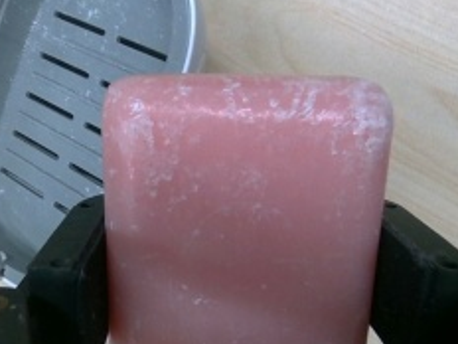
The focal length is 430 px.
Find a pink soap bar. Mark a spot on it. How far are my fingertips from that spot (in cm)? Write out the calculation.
Where the fingertips would meet: at (230, 222), depth ≈ 11.2 cm
Pink soap bar: at (247, 157), depth ≈ 7.1 cm
Ahead = object depth − fingertip depth = 7.1 − 11.2 = -4.1 cm
Right of the fingertips ≈ 0.0 cm
Down from the fingertips ≈ -1.3 cm
Distance = √(ahead² + right² + down²) = √((-4.1)² + 0.0² + (-1.3)²) = 4.3 cm
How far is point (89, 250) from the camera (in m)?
0.08
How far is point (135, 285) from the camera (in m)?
0.08
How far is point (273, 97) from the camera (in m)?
0.07
